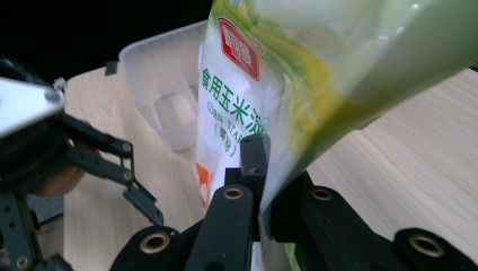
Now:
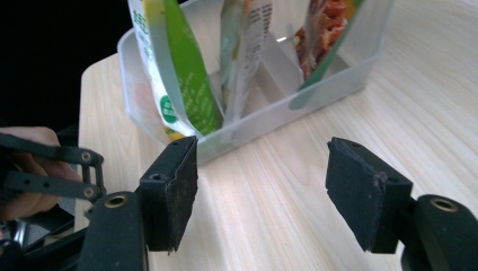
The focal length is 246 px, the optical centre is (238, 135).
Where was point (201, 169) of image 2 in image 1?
[180, 154]
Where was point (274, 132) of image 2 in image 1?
hidden
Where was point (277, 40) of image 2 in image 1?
hidden
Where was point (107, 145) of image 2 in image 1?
hidden
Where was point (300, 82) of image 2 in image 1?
hidden
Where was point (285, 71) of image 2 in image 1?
hidden
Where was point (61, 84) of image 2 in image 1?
hidden
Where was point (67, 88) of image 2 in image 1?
hidden
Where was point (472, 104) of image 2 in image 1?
hidden
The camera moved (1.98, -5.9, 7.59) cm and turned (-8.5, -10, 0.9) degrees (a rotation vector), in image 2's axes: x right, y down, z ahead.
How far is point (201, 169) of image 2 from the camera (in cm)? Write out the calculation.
Match in image 1: (180, 154)
Lens distortion: small
Corrected for the turn = (180, 154) rotated by (8.5, 10, -0.9) degrees = (224, 118)
Disparity in y = 118 - 169 = -51 px
Pixels from centre = 118 - 135 = -17 px
Depth = (focal length * move down - pixels from centre * move ahead) / disparity = (246 * (-5.9) - (-17) * 7.59) / (-51) = (-1451.4 - (-129.03)) / (-51) = -1322.37 / (-51) = 25.9 cm
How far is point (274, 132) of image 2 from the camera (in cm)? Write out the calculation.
Match in image 1: hidden, so can't triangulate
Depth by eye: about 26.0 cm
